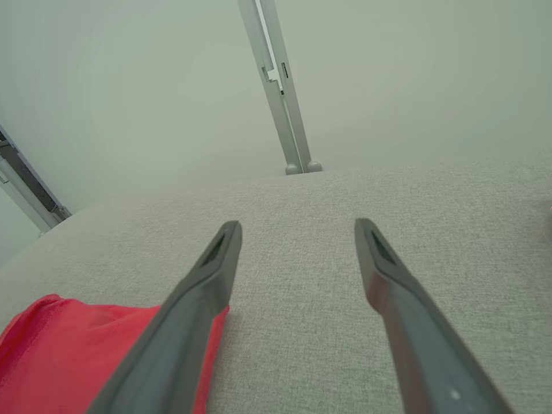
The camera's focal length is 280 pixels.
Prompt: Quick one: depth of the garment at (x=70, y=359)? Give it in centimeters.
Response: 22.3 centimeters

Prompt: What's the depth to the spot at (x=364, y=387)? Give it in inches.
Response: 7.1 inches

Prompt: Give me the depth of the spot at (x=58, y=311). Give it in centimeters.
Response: 26.7 centimeters

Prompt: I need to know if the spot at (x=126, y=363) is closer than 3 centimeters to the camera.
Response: No

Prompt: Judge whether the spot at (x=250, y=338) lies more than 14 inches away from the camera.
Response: No

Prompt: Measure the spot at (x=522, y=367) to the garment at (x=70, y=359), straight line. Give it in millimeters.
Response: 318 millimeters

